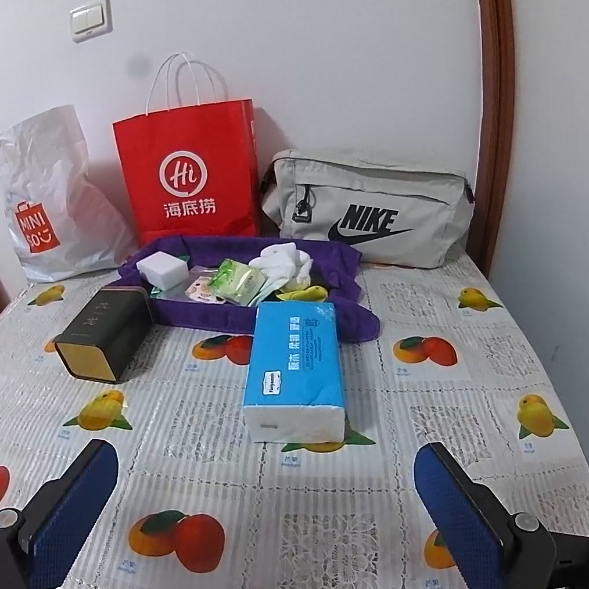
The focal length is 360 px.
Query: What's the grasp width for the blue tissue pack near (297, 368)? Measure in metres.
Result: 0.086 m.
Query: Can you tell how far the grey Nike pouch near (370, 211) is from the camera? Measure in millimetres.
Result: 533 mm.
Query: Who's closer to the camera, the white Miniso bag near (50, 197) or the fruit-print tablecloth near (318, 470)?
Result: The fruit-print tablecloth.
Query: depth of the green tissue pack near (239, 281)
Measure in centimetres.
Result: 47.1 cm.
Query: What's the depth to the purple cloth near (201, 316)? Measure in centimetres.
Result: 46.1 cm.
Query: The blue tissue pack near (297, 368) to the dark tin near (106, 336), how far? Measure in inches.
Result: 8.7 in.
